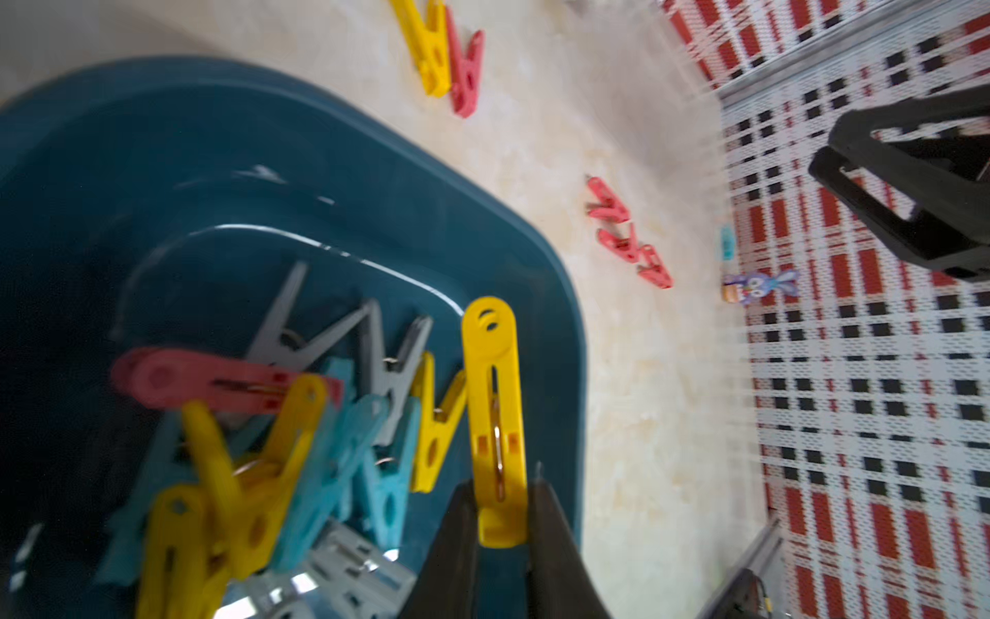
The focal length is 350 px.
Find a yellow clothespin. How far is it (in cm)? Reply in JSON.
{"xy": [486, 323], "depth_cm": 8.3}
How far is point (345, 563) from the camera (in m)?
0.12
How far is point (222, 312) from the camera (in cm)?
11.6
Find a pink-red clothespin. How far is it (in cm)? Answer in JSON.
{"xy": [655, 274], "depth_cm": 34.6}
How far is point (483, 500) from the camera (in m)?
0.08
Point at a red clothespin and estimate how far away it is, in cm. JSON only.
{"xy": [465, 65], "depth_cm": 19.6}
